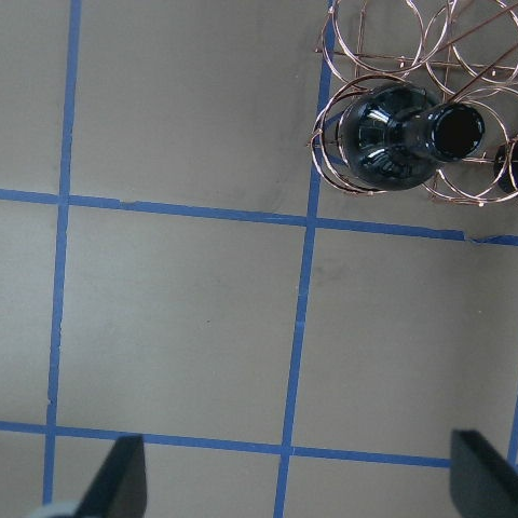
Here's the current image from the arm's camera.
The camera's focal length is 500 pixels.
Tell me whether the near-black wine bottle at pixel (397, 134) sits left of the fingers. Write 1 for yes and 0 for no. Answer: 0
How much reach is still needed along the approach axis to get level with the near-black wine bottle at pixel (397, 134) (millimeters)? Answer: 148
